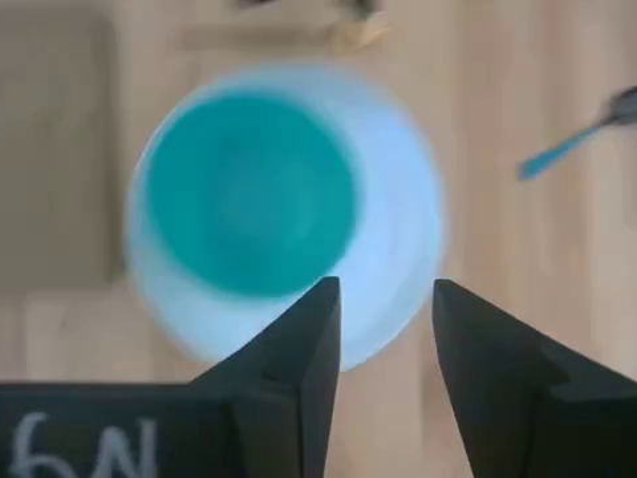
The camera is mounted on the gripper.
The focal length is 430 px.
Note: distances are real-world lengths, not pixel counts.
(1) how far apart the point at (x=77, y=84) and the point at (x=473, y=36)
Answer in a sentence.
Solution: Between the point at (x=77, y=84) and the point at (x=473, y=36), the distance is 14.2 inches.
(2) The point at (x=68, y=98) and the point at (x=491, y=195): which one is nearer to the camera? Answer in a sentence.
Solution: Measured from the camera, the closer of the point at (x=68, y=98) and the point at (x=491, y=195) is the point at (x=68, y=98).
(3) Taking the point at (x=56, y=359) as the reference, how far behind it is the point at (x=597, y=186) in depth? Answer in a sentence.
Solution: Subtracting the depth of the point at (x=56, y=359) from that of the point at (x=597, y=186) gives 3.0 inches.
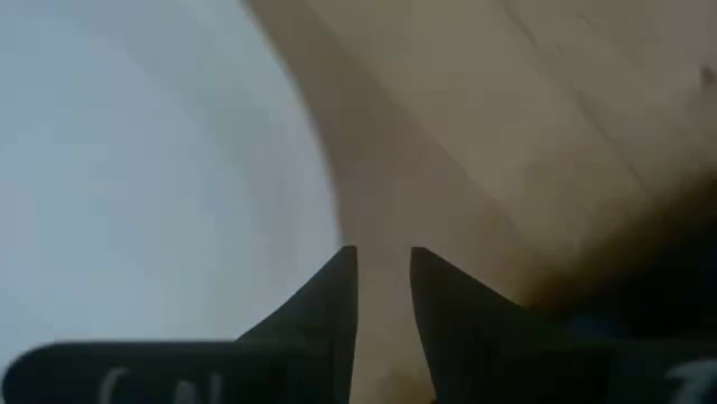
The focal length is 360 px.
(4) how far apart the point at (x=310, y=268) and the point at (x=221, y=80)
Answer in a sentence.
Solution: Between the point at (x=310, y=268) and the point at (x=221, y=80), the distance is 3.4 inches.
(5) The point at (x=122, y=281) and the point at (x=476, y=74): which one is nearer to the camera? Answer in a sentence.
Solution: Measured from the camera, the closer of the point at (x=122, y=281) and the point at (x=476, y=74) is the point at (x=476, y=74).
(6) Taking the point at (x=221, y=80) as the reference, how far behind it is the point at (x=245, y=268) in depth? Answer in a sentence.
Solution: Subtracting the depth of the point at (x=221, y=80) from that of the point at (x=245, y=268) gives 1.3 inches.
